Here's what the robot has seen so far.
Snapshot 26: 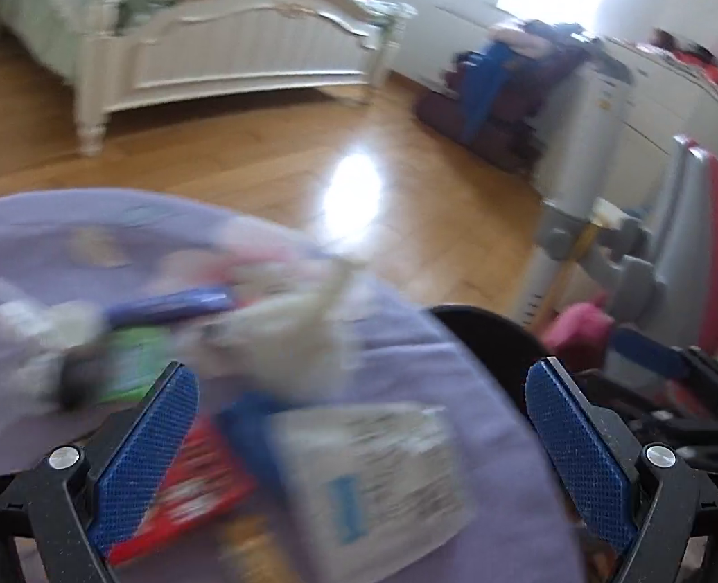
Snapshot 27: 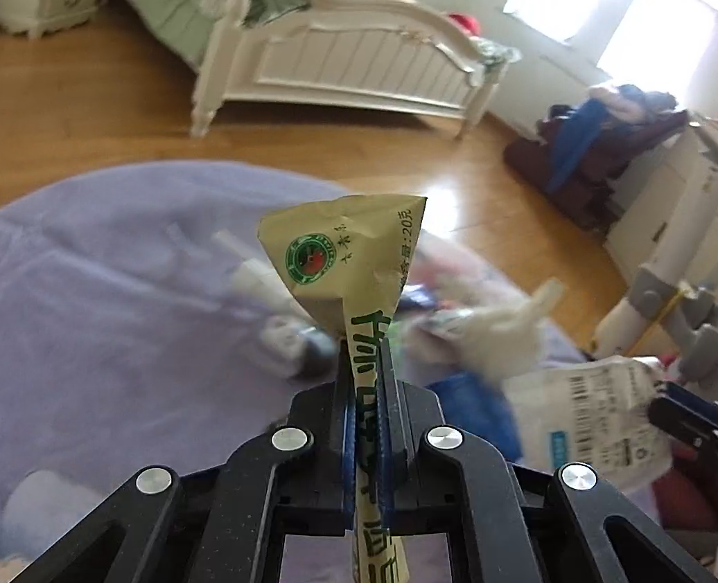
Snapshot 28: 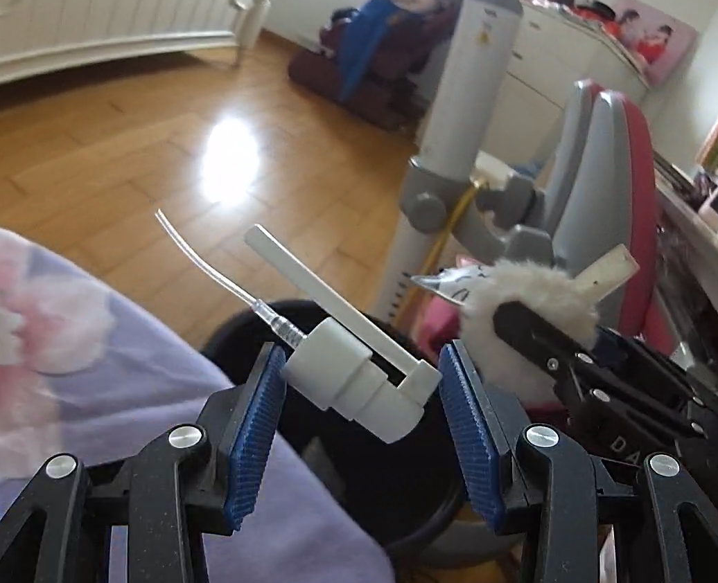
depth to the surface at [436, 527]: 0.3 metres
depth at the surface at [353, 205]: 1.6 metres
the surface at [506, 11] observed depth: 0.4 metres
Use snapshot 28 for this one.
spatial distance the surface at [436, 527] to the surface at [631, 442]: 0.3 metres
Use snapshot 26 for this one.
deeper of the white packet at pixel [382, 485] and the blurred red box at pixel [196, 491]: the white packet
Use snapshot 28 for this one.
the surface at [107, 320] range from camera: 0.2 metres
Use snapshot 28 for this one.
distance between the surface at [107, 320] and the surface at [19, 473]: 0.1 metres
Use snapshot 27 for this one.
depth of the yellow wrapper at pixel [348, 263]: 0.1 metres
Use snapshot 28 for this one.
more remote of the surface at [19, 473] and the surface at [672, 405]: the surface at [672, 405]
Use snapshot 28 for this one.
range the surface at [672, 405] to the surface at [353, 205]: 1.5 metres
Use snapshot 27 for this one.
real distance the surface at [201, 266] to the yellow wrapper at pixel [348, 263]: 0.2 metres
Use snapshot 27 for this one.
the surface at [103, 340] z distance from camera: 0.2 metres
